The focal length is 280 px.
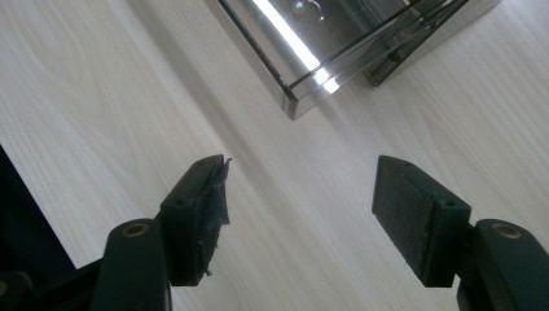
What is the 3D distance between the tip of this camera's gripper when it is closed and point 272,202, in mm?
84

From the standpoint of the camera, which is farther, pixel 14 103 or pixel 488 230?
pixel 14 103

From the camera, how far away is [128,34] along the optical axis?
201 mm

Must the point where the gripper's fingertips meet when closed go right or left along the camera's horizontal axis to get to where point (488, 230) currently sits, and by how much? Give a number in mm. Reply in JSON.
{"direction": "right", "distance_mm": 42}

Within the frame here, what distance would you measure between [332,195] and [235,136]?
0.08 m

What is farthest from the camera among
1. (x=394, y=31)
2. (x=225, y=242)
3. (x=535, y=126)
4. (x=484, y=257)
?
(x=535, y=126)

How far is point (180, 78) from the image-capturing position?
0.654 ft

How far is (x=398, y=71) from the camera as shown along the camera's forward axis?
20.9 centimetres

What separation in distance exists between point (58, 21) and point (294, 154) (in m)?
0.19

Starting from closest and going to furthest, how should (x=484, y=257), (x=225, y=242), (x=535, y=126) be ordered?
(x=484, y=257) < (x=225, y=242) < (x=535, y=126)

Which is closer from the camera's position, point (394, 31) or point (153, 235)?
point (153, 235)

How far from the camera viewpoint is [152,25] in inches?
8.00

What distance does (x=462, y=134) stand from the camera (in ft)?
0.68

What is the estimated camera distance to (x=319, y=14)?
0.696 feet

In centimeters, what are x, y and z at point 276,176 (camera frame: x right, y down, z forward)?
(0.2, 1.5, 19.4)

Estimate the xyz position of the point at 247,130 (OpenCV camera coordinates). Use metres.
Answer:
(-0.018, -0.017, 0.197)

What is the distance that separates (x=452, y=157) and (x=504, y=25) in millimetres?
117

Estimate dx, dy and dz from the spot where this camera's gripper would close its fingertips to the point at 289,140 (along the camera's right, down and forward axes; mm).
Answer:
(2, -17, 86)

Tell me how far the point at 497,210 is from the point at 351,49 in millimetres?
179

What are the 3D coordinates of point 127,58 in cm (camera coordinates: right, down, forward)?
(-10.4, -6.8, 19.9)

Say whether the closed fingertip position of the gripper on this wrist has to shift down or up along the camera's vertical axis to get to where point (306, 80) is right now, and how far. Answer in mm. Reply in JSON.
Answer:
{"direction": "up", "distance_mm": 34}

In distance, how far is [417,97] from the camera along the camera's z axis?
0.21 meters

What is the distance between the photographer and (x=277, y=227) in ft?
0.62

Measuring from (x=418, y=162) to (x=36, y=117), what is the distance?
0.877 ft

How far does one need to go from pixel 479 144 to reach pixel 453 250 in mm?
175

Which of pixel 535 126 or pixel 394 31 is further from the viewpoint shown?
pixel 535 126

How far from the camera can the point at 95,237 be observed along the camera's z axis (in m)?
0.18
